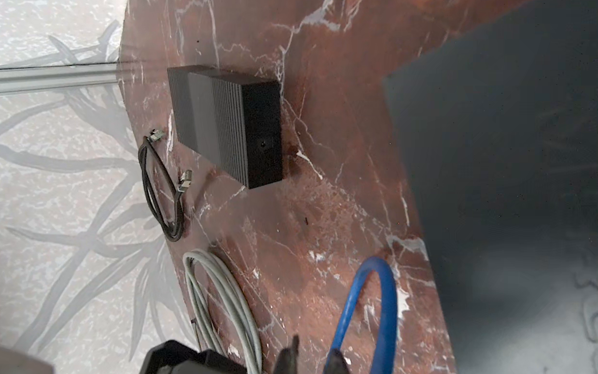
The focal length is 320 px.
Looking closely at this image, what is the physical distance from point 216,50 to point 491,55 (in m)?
0.232

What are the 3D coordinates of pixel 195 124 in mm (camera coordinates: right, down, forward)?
(-87, -50, 278)

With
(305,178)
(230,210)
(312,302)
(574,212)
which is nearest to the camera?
(574,212)

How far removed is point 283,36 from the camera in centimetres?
19.7

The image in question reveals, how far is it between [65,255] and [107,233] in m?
0.072

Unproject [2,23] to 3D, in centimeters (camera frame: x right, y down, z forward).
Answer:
(-42.5, -22.0, 47.3)

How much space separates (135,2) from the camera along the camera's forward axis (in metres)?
0.413

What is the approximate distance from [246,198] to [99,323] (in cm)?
50.2

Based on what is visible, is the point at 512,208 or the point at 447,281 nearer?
the point at 512,208

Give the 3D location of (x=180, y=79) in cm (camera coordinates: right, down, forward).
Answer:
(-10.1, -8.6, 27.9)

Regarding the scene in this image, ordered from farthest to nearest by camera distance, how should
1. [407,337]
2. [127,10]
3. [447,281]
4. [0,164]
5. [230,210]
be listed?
[0,164] > [127,10] > [230,210] > [407,337] > [447,281]

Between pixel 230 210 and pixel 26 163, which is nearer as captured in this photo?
pixel 230 210

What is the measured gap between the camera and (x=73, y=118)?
636 mm

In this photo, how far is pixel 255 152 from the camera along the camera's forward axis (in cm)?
21.7

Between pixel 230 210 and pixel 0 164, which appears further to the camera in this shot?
pixel 0 164

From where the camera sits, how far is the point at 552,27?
7.5cm

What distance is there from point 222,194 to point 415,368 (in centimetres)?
23.0

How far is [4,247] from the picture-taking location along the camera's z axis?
0.561m

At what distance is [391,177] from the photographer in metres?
0.158

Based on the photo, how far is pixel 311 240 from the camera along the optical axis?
0.230 meters

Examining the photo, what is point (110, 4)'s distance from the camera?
0.500 meters

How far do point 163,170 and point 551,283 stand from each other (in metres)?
0.460

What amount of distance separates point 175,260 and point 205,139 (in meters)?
0.398
